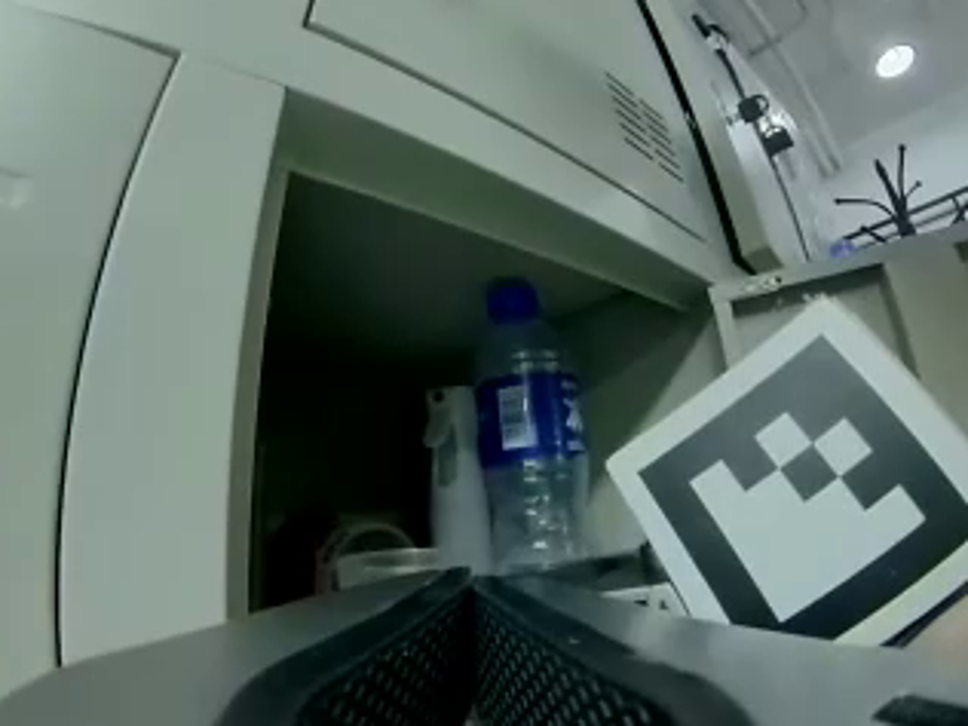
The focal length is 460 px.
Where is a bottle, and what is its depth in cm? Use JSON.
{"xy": [525, 387], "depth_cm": 24.9}
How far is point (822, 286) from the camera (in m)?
0.225
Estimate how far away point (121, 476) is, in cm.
6.8
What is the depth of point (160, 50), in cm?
9.4
